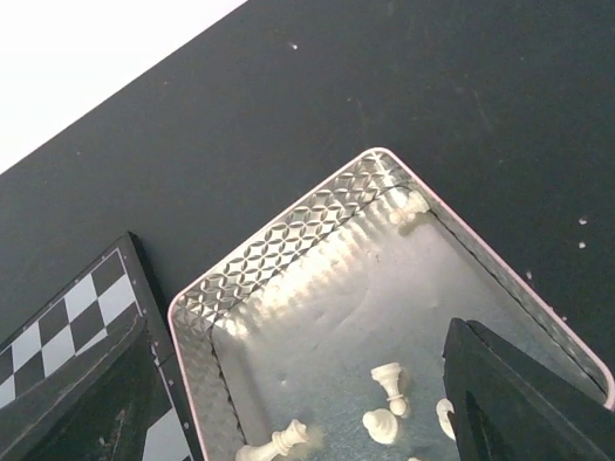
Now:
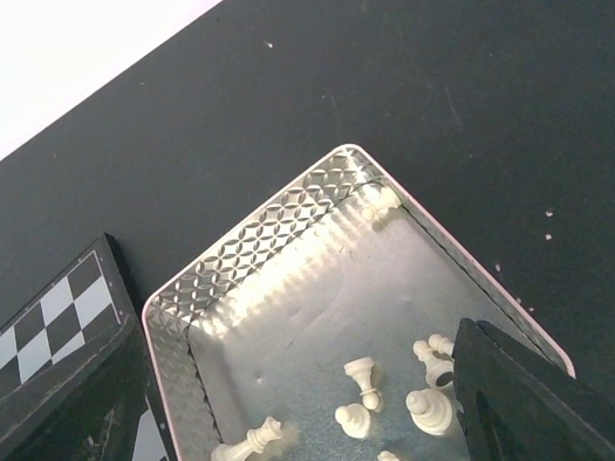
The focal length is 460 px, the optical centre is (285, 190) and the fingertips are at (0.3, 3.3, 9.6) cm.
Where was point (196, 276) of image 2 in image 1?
[221, 277]
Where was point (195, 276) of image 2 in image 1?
[220, 277]
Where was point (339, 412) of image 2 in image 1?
[366, 417]
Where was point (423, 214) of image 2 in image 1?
[454, 219]
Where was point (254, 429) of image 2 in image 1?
[279, 432]
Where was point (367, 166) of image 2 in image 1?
[395, 170]
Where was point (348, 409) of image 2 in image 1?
[376, 414]
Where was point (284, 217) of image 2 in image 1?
[310, 219]
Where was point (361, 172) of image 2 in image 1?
[389, 176]
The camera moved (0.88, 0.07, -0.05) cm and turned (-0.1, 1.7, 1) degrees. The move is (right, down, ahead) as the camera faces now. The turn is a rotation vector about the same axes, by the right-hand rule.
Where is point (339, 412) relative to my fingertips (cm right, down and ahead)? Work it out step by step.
Match in image 1: (366, 417)
Lens distortion: small
With the camera's turn undone = (366, 417) rotated by (0.1, -1.7, -1) degrees = (356, 414)
Parallax in x = 356 - 339 = 17 px
Pixels from centre = 356 - 285 = 71 px
Depth = (focal length * move right - pixels from centre * move ahead) / parallax = (460 * 0.88 - 71 * (-0.05)) / 17 = (404.8 - (-3.55)) / 17 = 408.35 / 17 = 24.0 cm
Right of the camera = (x - centre x) * depth / focal length = (339 - 285) * 24.0 / 460 = 2.8 cm
Down from the camera = (y - centre y) * depth / focal length = (412 - 190) * 24.0 / 460 = 11.6 cm
From the fingertips = (right, down, depth) - fingertips = (2.8, 11.6, 24.0) - (0.3, 3.3, 9.6) = (2.5, 8.3, 14.4) cm
Between the fingers? no
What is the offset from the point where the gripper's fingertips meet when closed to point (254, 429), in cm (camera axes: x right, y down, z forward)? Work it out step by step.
Match in image 1: (279, 432)
Lens distortion: small
With the camera's turn undone = (279, 432) rotated by (0.1, -1.7, -1) degrees = (270, 431)
Parallax in x = 270 - 254 = 16 px
Pixels from centre = 270 - 285 = -15 px
Depth = (focal length * move right - pixels from centre * move ahead) / parallax = (460 * 0.88 - (-15) * (-0.05)) / 16 = (404.8 - 0.75) / 16 = 404.05 / 16 = 25.3 cm
Right of the camera = (x - centre x) * depth / focal length = (254 - 285) * 25.3 / 460 = -1.7 cm
Down from the camera = (y - centre y) * depth / focal length = (429 - 190) * 25.3 / 460 = 13.1 cm
From the fingertips = (right, down, depth) - fingertips = (-1.7, 13.1, 25.3) - (0.3, 3.3, 9.6) = (-2.0, 9.8, 15.7) cm
Between the fingers? no
